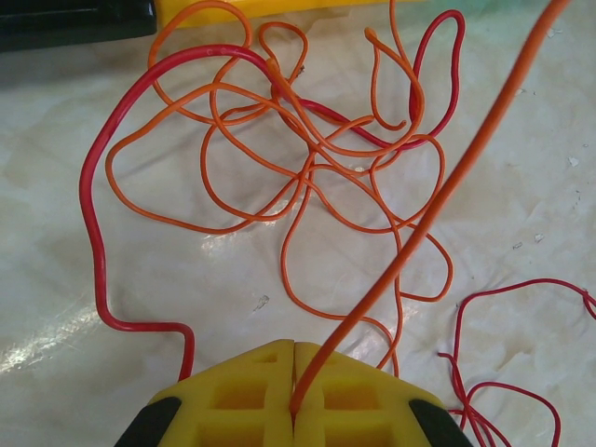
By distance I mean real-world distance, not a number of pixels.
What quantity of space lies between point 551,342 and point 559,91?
141mm

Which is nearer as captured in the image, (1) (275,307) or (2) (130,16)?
(2) (130,16)

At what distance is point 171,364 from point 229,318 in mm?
25

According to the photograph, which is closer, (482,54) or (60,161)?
(60,161)

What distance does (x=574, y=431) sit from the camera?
18.5 cm

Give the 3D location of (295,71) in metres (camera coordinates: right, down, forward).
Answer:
(0.002, -0.065, 0.152)

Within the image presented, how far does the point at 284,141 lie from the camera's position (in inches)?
5.90

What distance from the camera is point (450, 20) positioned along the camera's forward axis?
0.188 meters

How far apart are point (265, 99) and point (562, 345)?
194 millimetres

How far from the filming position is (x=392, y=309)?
158 millimetres

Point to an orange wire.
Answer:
[413,239]

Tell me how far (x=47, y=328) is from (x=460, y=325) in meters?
0.164

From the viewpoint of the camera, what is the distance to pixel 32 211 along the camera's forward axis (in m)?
0.118

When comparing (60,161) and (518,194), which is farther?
(518,194)

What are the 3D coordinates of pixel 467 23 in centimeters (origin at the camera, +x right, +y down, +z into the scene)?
(9.3, -10.7, 19.2)

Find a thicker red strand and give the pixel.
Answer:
(94, 234)

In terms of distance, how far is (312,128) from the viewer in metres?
0.140

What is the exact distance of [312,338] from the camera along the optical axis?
14.5 centimetres

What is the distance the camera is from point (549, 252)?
193 millimetres
